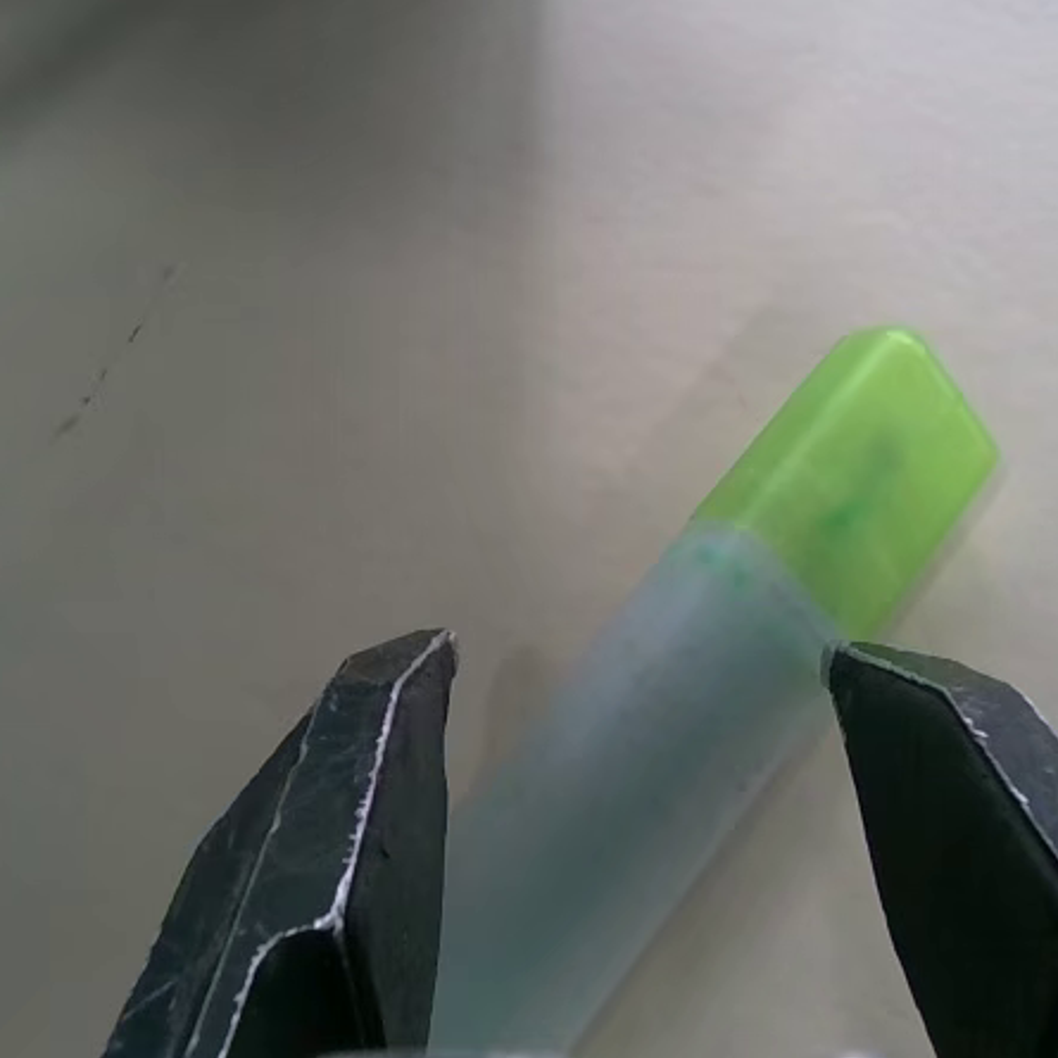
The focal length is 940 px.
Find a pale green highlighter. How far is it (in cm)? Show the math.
Position in the image: (574, 849)
Edge pixels: (601, 632), (772, 769)
Size in pixels = sqrt((772 - 601)^2 + (769 - 632)^2) = 219 px
Physical size: about 2.6 cm
Distance = focal length * physical size / size in pixels = 940 * 2.6 / 219 = 11.2 cm
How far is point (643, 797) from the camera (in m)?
0.11
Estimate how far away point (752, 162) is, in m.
0.15
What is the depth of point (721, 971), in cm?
10.9
